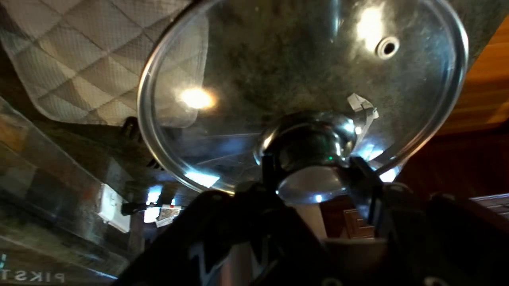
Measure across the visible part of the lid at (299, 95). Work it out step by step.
Physical size: about 19.3 cm
Endpoints: (138, 95), (458, 95)
Apparent size = 458 - 138 = 320 px
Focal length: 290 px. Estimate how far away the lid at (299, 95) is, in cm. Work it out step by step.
Distance = focal length * physical size / apparent size = 290 * 19.3 / 320 = 17.5 cm
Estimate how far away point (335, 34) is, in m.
0.156
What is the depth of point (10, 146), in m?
0.392
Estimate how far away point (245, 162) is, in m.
0.228
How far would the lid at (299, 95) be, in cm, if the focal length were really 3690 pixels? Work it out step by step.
Distance = focal length * physical size / apparent size = 3690 * 19.3 / 320 = 222.6 cm
